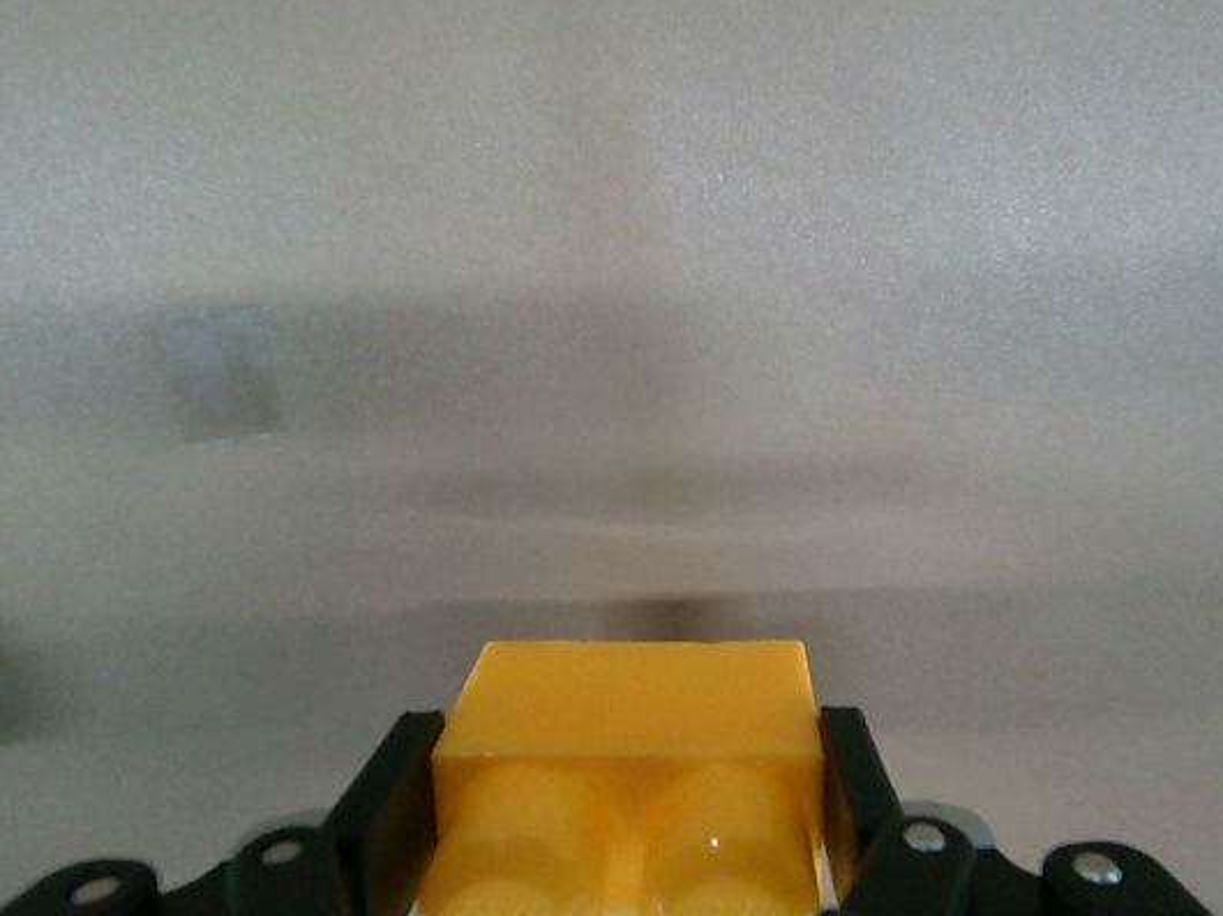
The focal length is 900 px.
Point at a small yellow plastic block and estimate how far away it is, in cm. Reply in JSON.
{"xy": [640, 778], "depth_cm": 13.9}
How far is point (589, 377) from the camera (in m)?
0.20
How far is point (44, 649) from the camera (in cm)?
21.2
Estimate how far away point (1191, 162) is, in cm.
19.8
